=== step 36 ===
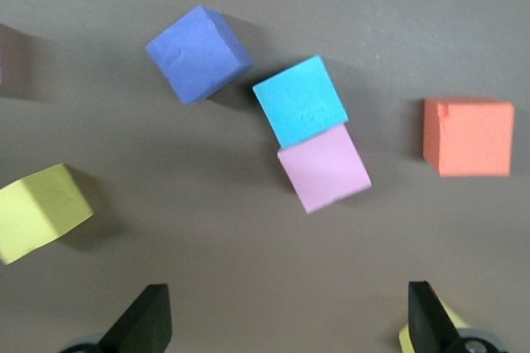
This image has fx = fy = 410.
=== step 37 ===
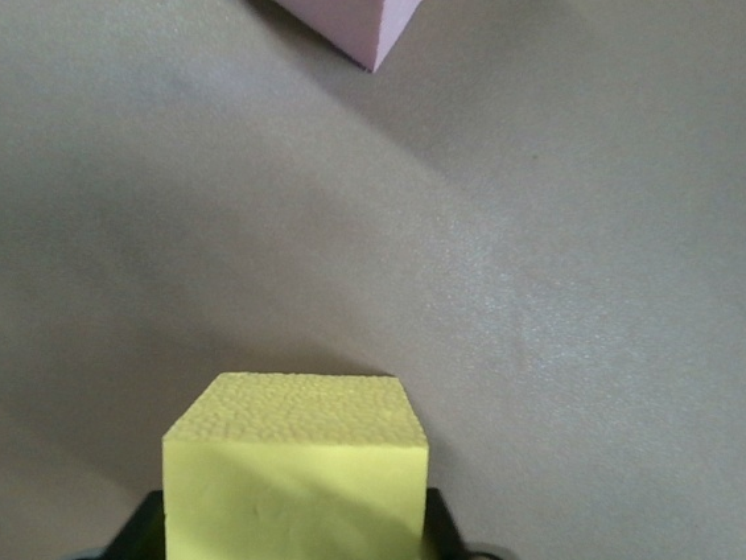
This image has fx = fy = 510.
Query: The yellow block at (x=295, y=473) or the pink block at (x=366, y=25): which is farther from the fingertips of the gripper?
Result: pink block
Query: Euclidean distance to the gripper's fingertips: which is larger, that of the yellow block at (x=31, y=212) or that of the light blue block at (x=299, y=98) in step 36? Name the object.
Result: yellow block
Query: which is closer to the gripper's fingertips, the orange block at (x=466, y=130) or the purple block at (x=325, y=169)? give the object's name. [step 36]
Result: purple block
